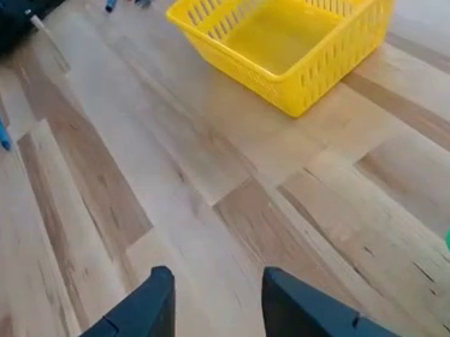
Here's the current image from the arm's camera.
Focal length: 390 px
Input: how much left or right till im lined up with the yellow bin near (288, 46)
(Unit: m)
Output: 0.074 m to the right.
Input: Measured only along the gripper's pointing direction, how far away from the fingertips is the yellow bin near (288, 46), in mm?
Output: Approx. 261 mm.
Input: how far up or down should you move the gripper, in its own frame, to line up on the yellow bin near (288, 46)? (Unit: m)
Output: 0.075 m up.
